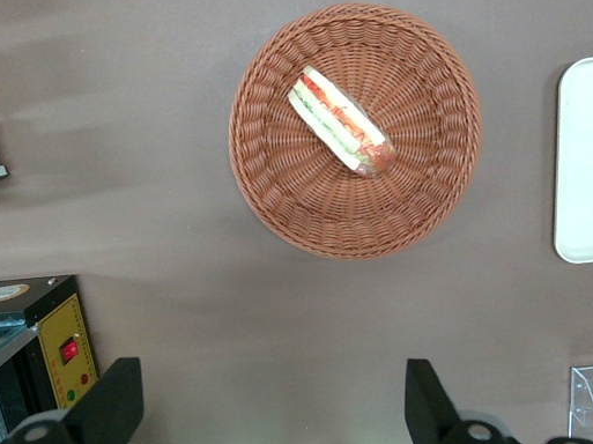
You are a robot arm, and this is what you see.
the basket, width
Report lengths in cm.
Around 29.0 cm across.

